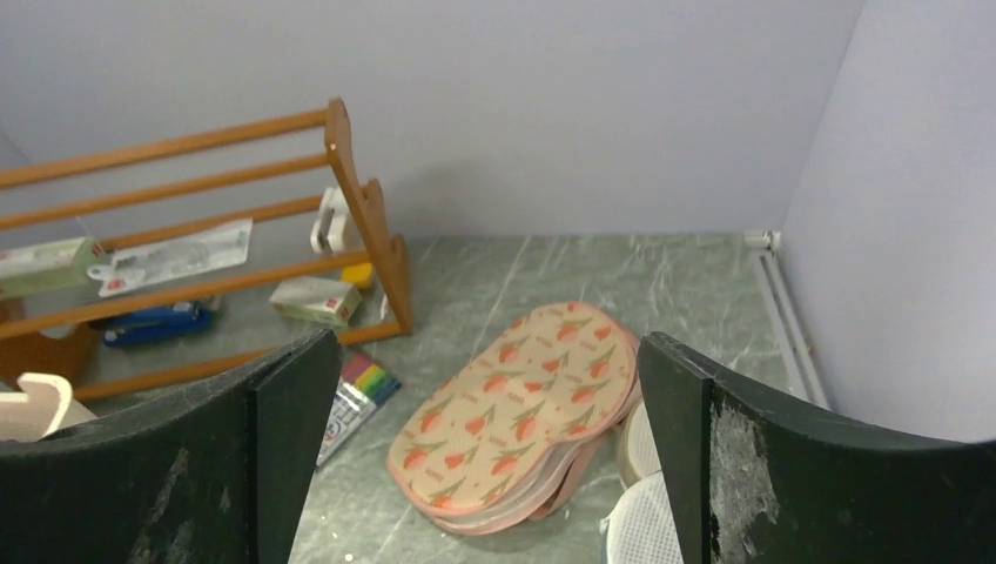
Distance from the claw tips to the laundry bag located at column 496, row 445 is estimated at 437 millimeters.
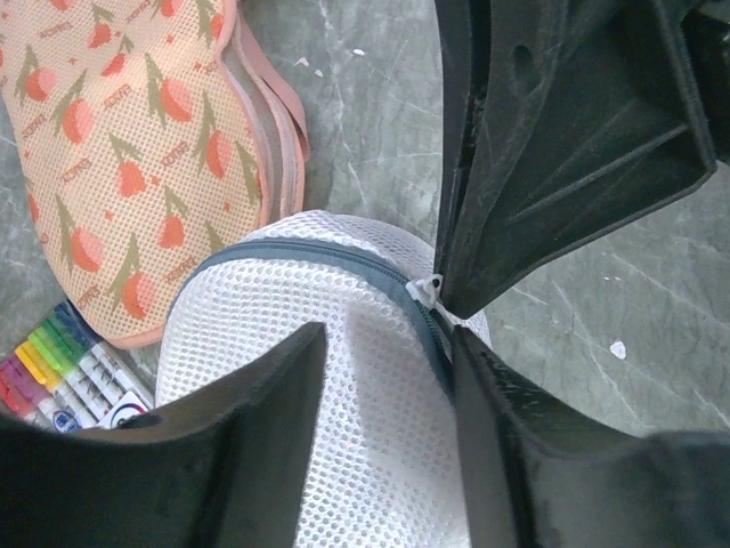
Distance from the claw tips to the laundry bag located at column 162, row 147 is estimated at 249 millimeters.
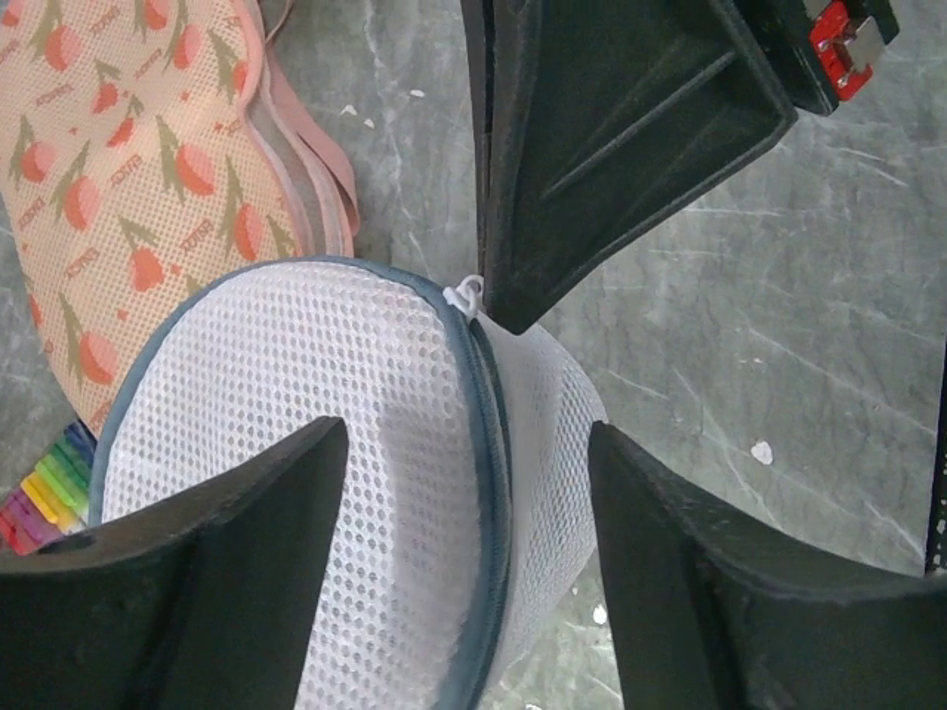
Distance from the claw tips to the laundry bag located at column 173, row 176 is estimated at 273 millimeters.
